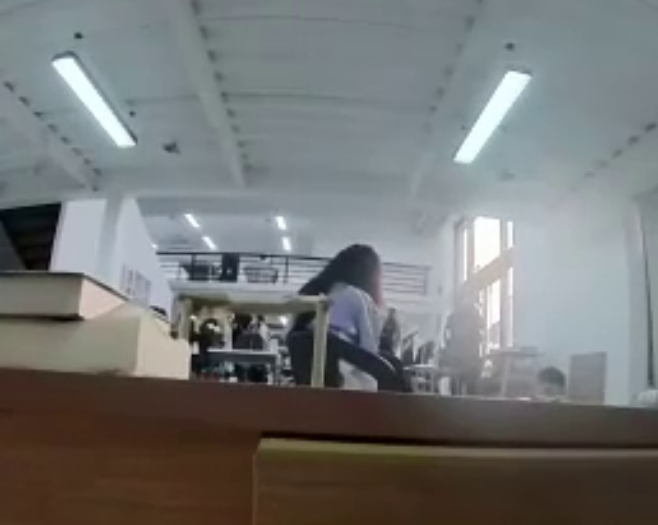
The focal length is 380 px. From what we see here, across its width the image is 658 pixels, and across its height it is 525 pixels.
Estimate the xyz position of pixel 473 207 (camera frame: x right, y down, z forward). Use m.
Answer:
(1.701, -0.707, 4.602)

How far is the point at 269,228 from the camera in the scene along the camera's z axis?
19.590 feet

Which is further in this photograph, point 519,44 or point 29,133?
point 29,133

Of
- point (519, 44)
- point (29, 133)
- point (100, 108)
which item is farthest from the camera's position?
point (29, 133)

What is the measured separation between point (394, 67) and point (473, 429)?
343.6cm

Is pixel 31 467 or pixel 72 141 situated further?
pixel 72 141

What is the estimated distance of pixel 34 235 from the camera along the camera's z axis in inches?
203.69

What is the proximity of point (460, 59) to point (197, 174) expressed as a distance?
10.072 feet

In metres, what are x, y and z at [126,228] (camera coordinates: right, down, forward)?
(-2.637, -0.554, 4.922)

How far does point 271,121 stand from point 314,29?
119.0 centimetres

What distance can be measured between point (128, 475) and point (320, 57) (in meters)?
3.403

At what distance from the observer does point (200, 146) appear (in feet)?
14.049

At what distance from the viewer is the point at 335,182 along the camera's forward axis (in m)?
4.700

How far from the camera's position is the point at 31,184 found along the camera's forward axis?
455.0cm

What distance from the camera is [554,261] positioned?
4566mm

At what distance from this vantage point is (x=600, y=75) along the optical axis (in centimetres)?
273.1

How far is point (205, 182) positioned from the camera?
4.603 metres

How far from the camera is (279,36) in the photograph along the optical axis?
2.882 m

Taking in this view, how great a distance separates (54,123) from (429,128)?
3746mm

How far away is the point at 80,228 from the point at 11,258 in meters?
1.448

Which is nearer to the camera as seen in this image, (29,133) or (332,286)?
(332,286)

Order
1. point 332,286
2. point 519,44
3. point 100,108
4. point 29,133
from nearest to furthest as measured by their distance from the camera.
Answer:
point 332,286
point 519,44
point 100,108
point 29,133

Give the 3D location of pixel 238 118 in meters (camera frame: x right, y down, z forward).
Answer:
(-0.863, -1.422, 3.831)
